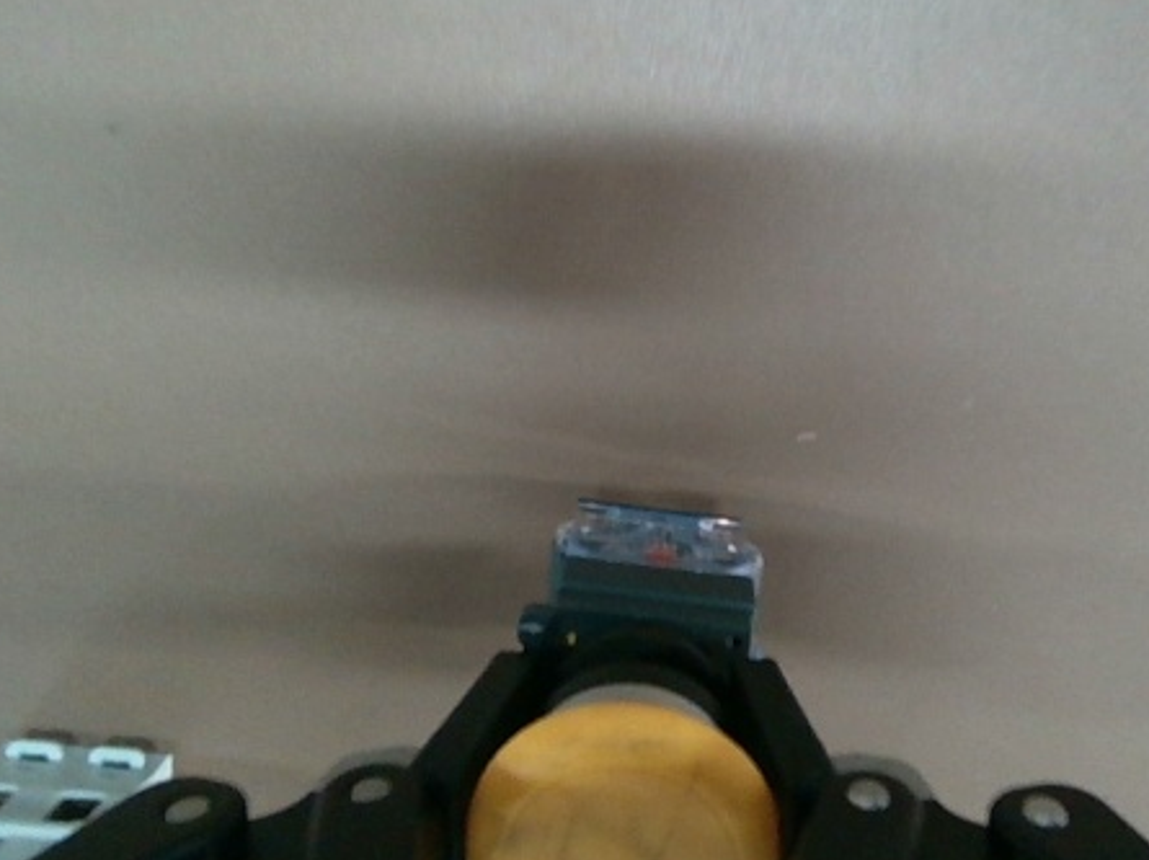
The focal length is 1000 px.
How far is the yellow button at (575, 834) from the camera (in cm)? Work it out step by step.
Actual span ≈ 3.9 cm
Endpoints: (468, 834), (775, 834)
Span in pixels = 775 − 468 = 307 px
Depth = focal length × actual span ÷ span in pixels = 1000 × 3.9 ÷ 307 = 12.7 cm
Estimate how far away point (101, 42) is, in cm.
18.5
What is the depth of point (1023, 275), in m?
0.201
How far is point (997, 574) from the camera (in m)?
0.216
